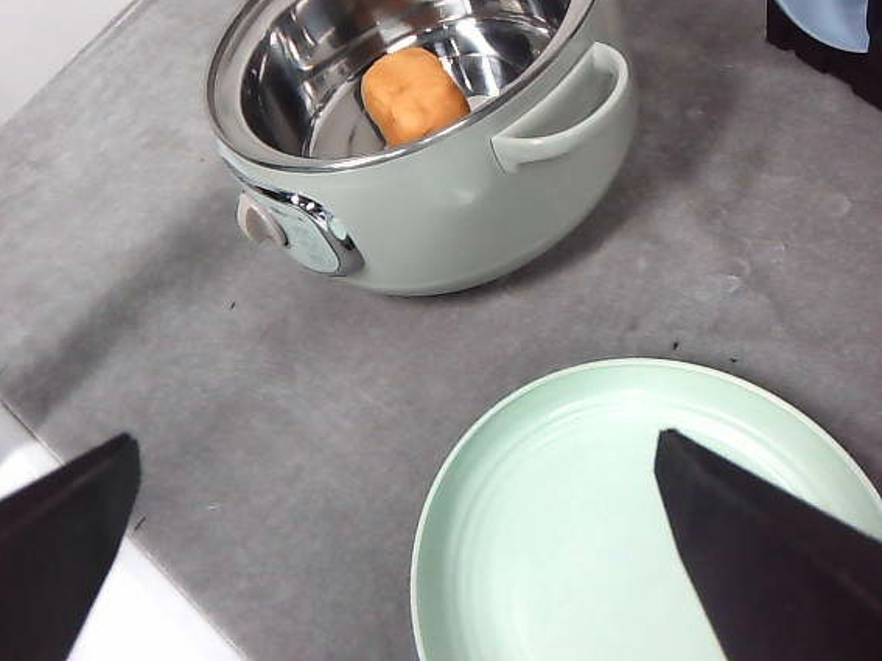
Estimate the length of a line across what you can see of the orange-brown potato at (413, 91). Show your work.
True span ≈ 5.3 cm
Edges: (371, 117), (445, 72)
Span in the image = √((445 - 371)² + (117 - 72)²) = 87 px
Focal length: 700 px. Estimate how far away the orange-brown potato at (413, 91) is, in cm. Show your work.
Distance from the camera = focal length · true span / span in the image = 700 · 5.3 / 87 = 42.6 cm
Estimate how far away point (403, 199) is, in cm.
35.1
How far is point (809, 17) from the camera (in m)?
0.389
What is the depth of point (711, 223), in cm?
40.1
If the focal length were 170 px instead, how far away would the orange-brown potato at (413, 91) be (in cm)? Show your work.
Distance from the camera = focal length · true span / span in the image = 170 · 5.3 / 87 = 10.4 cm
